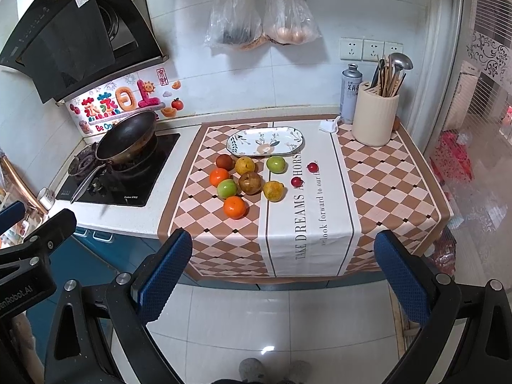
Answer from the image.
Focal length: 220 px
Please state which is bigger in real life, the plate at pixel column 275, row 140 or the orange at pixel column 235, row 206.

the plate

How must the plate at pixel column 275, row 140 translate in the camera frame (left/right, up/down, forward/back) to arrive where the green fruit at pixel column 276, row 164 is?

right 11 mm; down 93 mm; back 139 mm

In the wrist camera's frame, what's the left/right, up/down and forward/back translation from the orange at pixel column 235, row 206 to the green fruit at pixel column 276, row 164?

right 110 mm; up 113 mm; forward 105 mm

